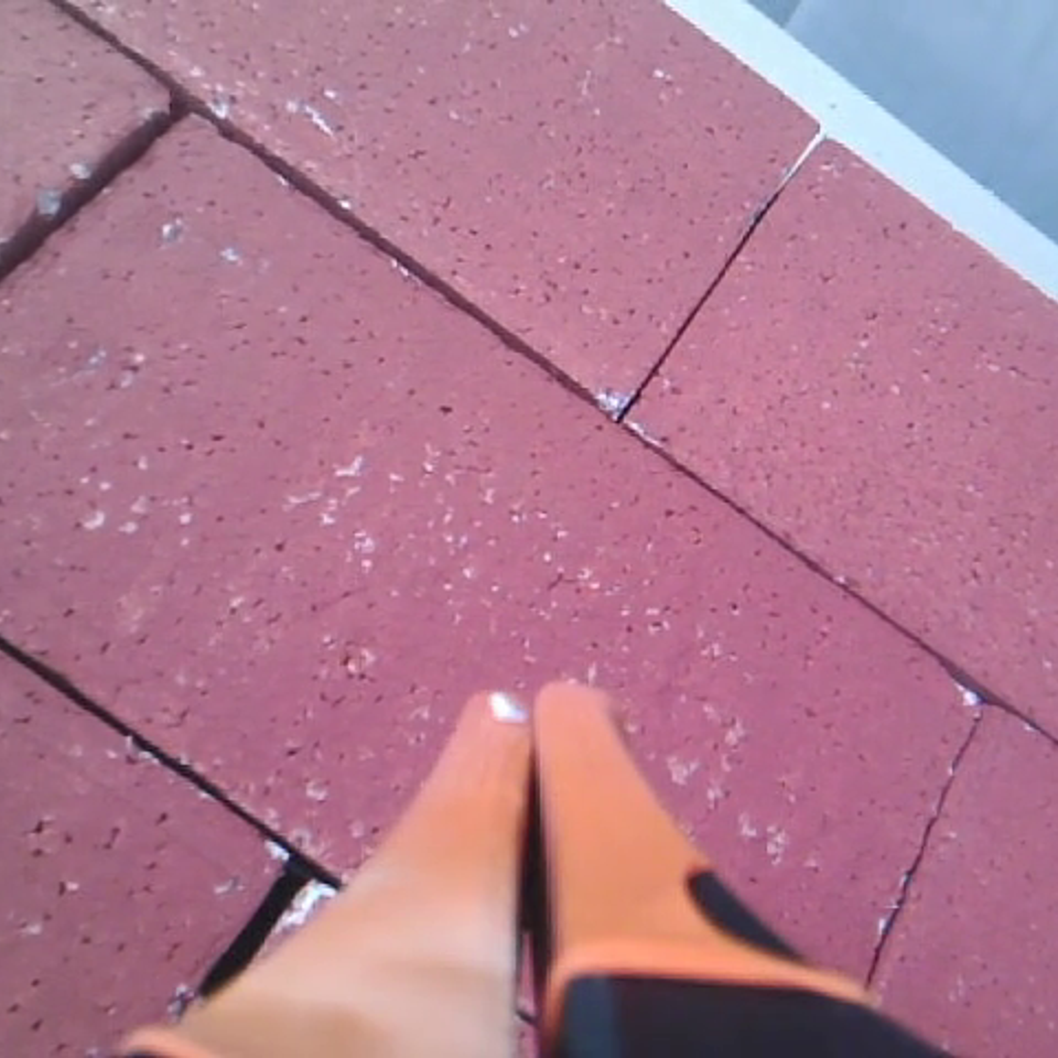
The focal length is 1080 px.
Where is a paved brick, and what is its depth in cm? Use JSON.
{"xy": [210, 457], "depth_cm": 22.9}
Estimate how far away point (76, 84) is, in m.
0.247
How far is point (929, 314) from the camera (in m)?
0.295
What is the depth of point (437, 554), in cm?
23.5
